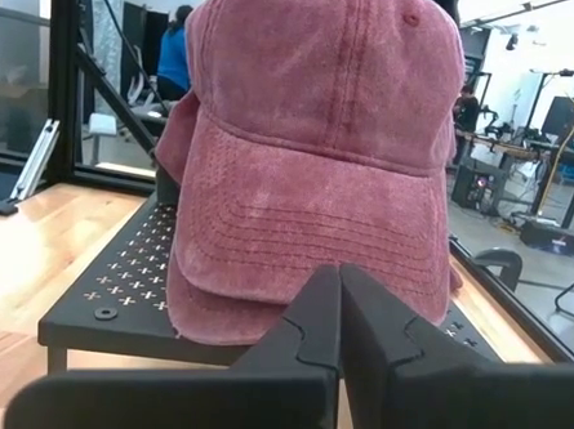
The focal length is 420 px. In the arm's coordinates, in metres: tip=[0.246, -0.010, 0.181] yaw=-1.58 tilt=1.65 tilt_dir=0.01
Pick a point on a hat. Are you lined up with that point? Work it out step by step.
Hat: at (306, 148)
Spot straight below the gripper: below the picture
Gap right in the picture ≈ -0.012 m
Gap up in the picture ≈ 0.075 m
Picture right, in the arm's axes = (cos(yaw), sin(yaw)) = (cos(-1.58), sin(-1.58)) = (-0.009, -1.000)
Picture up, in the arm's axes = (-sin(yaw), cos(yaw)) = (1.000, -0.009)
Move = gap right * picture right + gap up * picture up = -0.012 * (-0.009, -1.000) + 0.075 * (1.000, -0.009) = (0.075, 0.011) m
Target = tip + move = (0.246, -0.010) + (0.075, 0.011) = (0.321, 0.001) m
Distance to move = sqrt(0.075^2 + 0.011^2) = 0.076 m
Lined up (within 0.02 m)? 0.076 >= 0.02, so no
